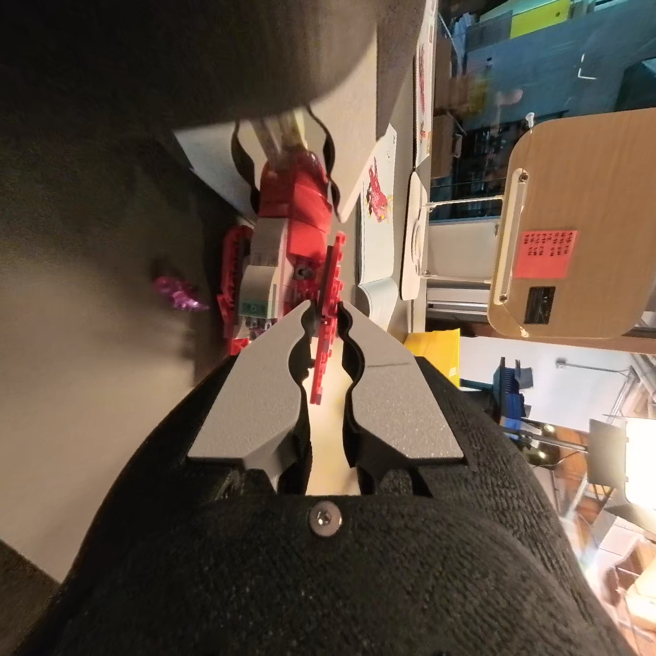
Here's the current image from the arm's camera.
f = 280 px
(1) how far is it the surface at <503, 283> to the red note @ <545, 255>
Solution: 8.1cm.
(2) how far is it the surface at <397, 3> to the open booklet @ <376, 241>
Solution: 28.3cm.
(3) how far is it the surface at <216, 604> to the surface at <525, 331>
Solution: 60.5cm.
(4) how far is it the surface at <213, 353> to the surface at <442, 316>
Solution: 323.0cm.
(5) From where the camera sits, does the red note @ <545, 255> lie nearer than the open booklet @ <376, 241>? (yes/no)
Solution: No.
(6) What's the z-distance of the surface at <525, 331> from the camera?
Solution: 50.9cm.
